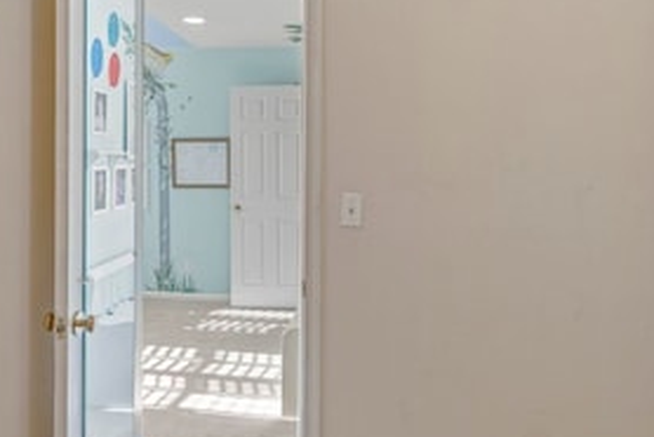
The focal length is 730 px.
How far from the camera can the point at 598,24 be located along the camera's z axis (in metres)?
2.40

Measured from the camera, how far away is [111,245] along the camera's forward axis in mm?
2292

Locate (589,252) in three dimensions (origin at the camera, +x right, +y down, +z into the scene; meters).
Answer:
(0.85, 0.11, 2.46)

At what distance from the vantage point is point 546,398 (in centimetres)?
250

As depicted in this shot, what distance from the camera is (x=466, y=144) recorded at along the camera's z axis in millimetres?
2460

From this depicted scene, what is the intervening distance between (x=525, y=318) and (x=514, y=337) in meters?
0.07

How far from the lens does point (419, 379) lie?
8.26 ft

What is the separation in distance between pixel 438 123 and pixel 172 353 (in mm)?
3328

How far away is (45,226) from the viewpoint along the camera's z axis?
2098 millimetres

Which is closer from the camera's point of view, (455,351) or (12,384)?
(12,384)

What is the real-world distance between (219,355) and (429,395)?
2846 mm

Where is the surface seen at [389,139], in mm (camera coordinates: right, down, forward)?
(203, -268, 2475)

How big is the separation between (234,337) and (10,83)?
158 inches

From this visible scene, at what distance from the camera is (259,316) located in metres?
6.53

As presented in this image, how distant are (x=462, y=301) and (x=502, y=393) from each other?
33 centimetres

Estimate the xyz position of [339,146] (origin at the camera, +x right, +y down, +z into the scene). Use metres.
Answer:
(0.04, -0.25, 2.48)

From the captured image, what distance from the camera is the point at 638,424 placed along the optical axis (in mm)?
2479

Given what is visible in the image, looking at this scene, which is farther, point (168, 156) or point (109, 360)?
point (168, 156)

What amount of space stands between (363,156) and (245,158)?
4438mm

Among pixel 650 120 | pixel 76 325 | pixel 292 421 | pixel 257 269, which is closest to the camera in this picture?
pixel 76 325

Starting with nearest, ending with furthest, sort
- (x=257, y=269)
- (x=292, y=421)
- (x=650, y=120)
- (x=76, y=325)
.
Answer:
1. (x=76, y=325)
2. (x=650, y=120)
3. (x=292, y=421)
4. (x=257, y=269)

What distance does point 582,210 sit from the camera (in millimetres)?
2451
